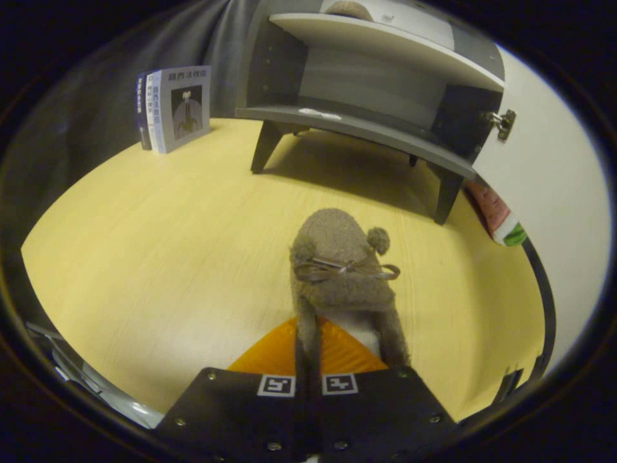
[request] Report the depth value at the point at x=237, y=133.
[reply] 19.0 inches
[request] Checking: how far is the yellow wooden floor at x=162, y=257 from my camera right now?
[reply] 7.7 inches
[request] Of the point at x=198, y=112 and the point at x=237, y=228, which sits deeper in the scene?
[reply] the point at x=198, y=112
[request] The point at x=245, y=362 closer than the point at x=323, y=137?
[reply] yep
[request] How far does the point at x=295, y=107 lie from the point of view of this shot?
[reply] 10.4 inches
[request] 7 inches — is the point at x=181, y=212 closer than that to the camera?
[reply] nope
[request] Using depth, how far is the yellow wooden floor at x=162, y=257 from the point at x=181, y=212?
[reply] 3.3 inches
